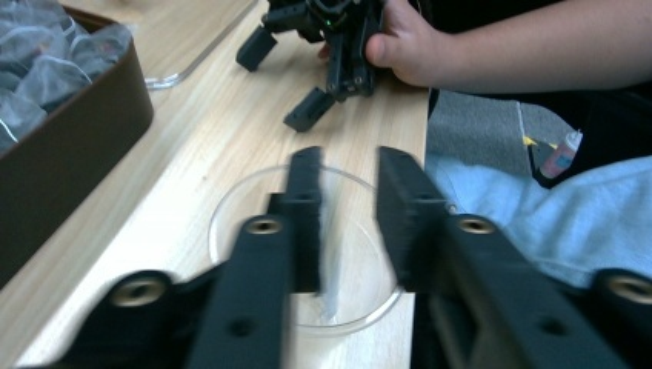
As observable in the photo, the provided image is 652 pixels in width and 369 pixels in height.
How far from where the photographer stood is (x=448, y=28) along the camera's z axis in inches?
16.02

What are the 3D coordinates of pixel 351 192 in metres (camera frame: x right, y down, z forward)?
(0.019, 0.006, 0.252)

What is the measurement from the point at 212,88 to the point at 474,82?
246 millimetres

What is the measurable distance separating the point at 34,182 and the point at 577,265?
35.3 cm

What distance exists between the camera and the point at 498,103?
143.0 cm

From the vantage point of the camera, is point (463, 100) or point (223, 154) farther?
point (463, 100)

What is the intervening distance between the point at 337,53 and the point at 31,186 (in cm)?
21.2

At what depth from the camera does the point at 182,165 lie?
0.808 feet

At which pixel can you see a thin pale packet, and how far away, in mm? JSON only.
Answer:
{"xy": [331, 254], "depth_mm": 218}

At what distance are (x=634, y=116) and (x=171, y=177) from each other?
0.467 metres

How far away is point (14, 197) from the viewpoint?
0.169 metres

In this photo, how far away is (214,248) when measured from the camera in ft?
0.690

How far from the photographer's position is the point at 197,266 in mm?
201

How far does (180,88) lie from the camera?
0.298 meters

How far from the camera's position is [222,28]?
37.0cm

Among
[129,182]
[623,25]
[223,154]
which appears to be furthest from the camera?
[623,25]

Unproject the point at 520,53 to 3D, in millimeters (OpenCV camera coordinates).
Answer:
(180, -122, 308)

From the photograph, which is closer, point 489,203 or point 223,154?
point 223,154
